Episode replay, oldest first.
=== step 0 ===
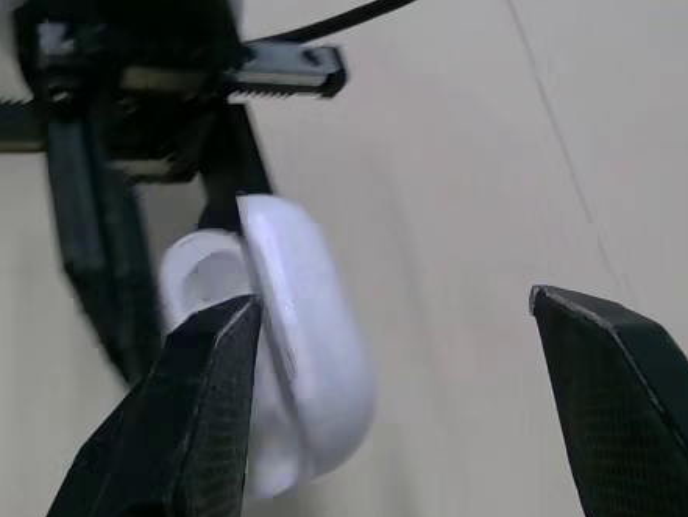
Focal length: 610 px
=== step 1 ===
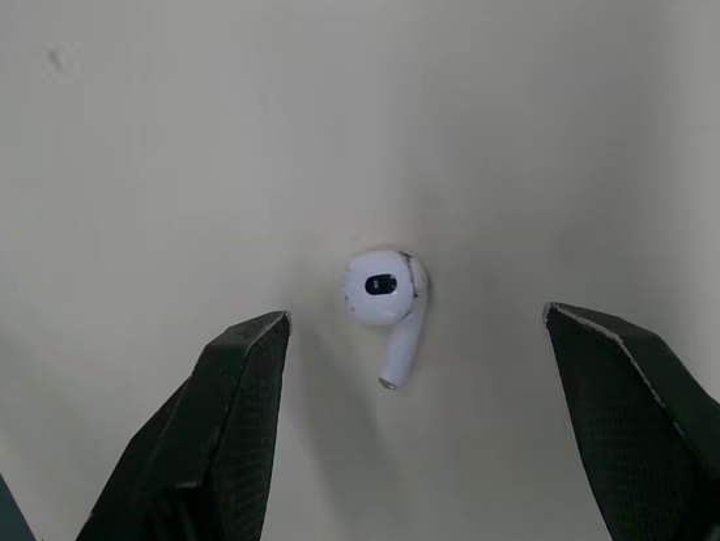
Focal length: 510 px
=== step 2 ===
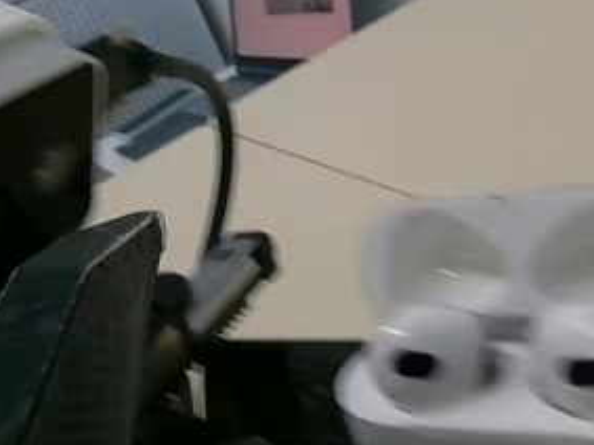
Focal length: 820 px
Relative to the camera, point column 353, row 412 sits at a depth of 12 centimeters.
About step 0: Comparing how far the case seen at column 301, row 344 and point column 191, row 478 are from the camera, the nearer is point column 191, row 478.
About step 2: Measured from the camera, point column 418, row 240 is 12 centimeters away.
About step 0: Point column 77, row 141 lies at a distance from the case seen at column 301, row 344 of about 7 centimeters.
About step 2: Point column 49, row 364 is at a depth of 7 centimeters.
